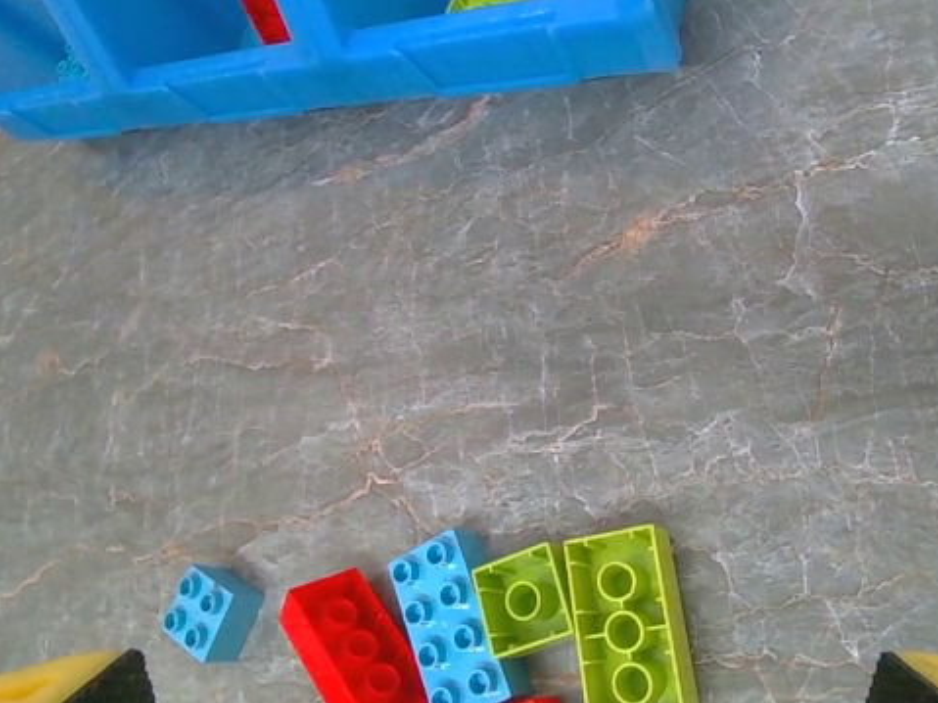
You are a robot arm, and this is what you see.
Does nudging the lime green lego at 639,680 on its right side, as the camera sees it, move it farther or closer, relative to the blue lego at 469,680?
closer

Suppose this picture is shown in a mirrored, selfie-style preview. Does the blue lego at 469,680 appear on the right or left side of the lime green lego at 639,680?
right

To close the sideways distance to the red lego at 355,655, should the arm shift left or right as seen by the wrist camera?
left

